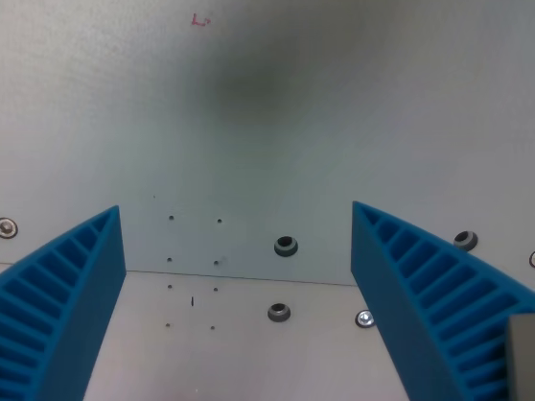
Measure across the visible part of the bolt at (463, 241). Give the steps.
Physical size ~ 1.4 cm
Edges: (453, 241), (477, 241)
Apparent size = 477 - 453 = 24 px
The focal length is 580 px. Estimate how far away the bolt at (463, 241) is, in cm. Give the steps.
Distance = focal length * physical size / apparent size = 580 * 1.4 / 24 = 33.8 cm
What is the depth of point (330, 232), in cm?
34.6
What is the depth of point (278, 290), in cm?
36.2
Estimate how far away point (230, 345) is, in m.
0.38
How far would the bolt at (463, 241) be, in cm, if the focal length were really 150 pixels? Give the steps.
Distance = focal length * physical size / apparent size = 150 * 1.4 / 24 = 8.8 cm
